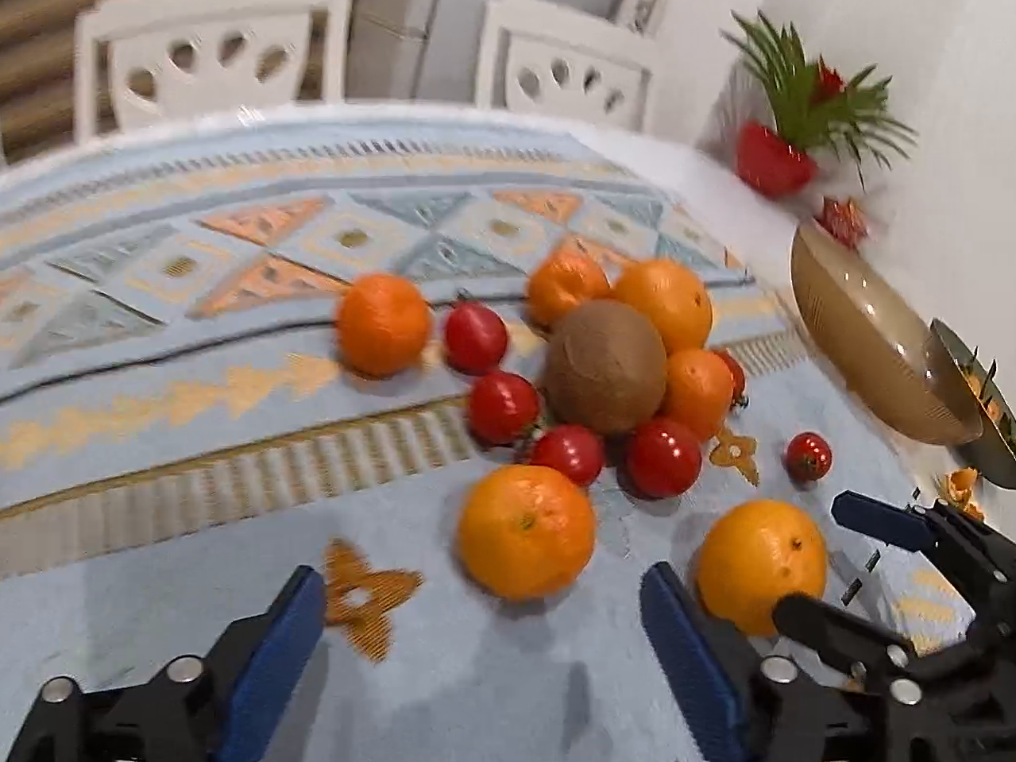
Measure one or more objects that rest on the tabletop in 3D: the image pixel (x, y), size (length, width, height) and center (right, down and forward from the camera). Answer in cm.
red cherry tomato: [504, 407], [2.5, 2.2, 2.3], [-0.3, 1.3, 19.0] cm
red cherry tomato: [664, 456], [3.1, 2.4, 2.7], [6.2, 3.4, 19.5] cm

